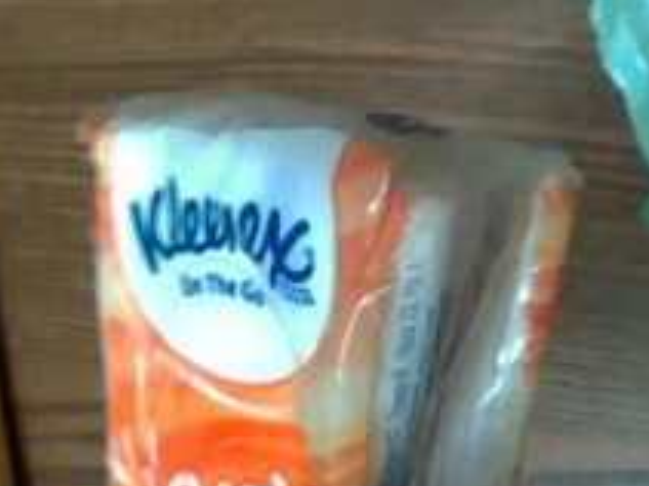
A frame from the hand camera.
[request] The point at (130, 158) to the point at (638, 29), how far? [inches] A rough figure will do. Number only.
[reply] 5
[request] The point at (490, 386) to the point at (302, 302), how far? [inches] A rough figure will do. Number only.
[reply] 1
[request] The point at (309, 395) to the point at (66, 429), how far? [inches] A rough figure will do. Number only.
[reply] 9
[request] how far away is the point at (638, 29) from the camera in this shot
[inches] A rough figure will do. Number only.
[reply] 8
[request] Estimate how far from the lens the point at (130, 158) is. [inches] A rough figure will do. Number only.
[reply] 4
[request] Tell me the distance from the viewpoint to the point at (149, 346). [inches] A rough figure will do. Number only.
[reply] 4
